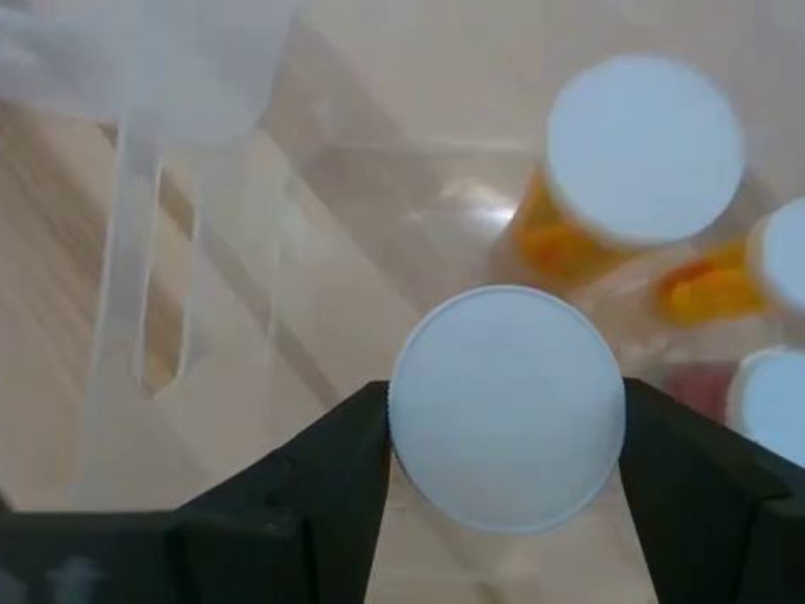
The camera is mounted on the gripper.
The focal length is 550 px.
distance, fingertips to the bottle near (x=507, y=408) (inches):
0.5
